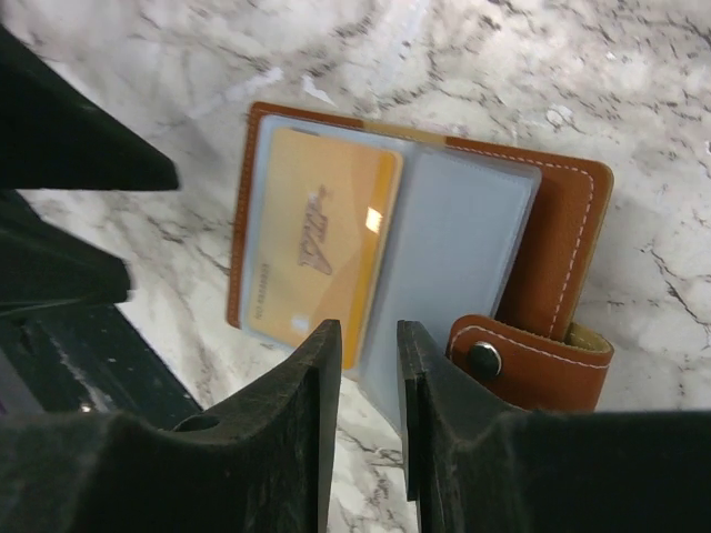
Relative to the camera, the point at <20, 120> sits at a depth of 6.9in.
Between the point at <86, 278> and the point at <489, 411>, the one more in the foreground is the point at <489, 411>.
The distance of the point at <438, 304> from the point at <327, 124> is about 3.2in.
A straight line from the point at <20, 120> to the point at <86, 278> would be 2.8in long.
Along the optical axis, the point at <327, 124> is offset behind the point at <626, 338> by 1.5in.
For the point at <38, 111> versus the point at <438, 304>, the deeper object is the point at <38, 111>.
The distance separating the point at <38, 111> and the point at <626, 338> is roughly 8.2in.
